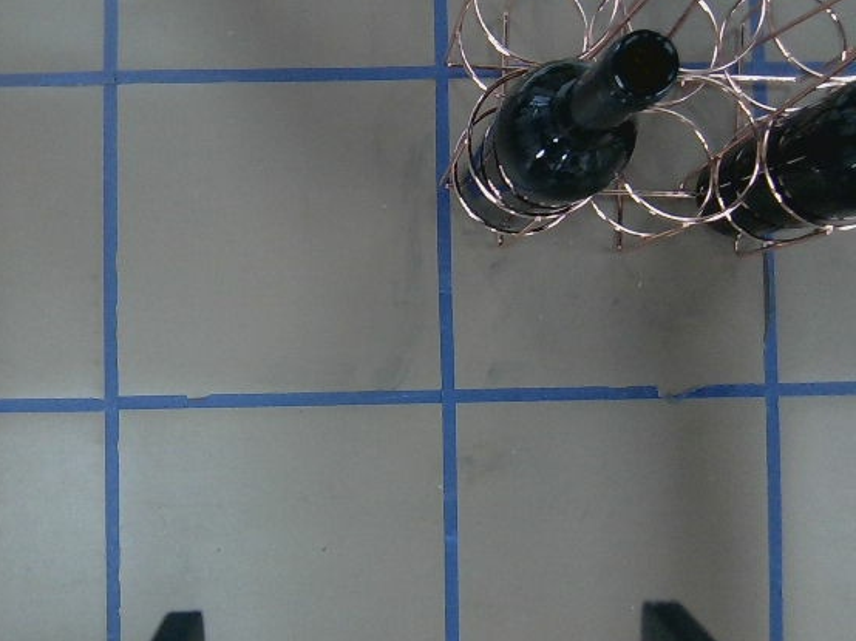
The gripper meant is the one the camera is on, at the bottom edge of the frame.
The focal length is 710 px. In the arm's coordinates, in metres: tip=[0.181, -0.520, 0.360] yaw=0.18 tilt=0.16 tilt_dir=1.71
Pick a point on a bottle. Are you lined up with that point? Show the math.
Bottle: pixel (558, 141)
Where the gripper would land: (381, 472)
Offset right in the image: about 0.084 m
Offset up in the image: about 0.174 m
Image right, in the arm's axes = (cos(yaw), sin(yaw)) = (cos(0.18), sin(0.18)) = (0.984, 0.179)
Image up, in the arm's axes = (-sin(yaw), cos(yaw)) = (-0.179, 0.984)
Move = offset right * image right + offset up * image up = 0.084 * (0.984, 0.179) + 0.174 * (-0.179, 0.984) = (0.052, 0.186) m
Target = tip + move = (0.181, -0.520) + (0.052, 0.186) = (0.233, -0.334) m
Length of the move = sqrt(0.052^2 + 0.186^2) = 0.193 m
Lined up (within 0.02 m)? 0.193 >= 0.02, so no
